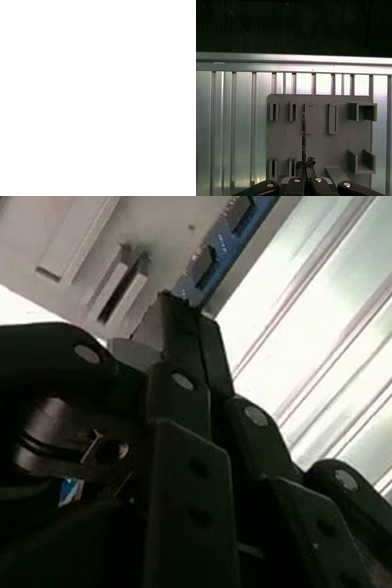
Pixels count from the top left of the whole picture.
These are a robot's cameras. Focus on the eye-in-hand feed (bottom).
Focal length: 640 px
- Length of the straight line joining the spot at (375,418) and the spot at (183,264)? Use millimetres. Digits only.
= 142
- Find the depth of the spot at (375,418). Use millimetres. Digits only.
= 368
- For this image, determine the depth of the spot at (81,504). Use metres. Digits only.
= 0.086
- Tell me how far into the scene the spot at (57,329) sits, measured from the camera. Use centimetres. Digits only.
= 11.3
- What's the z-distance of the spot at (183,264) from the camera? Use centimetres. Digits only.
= 31.2
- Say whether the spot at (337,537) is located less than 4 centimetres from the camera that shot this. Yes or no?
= no
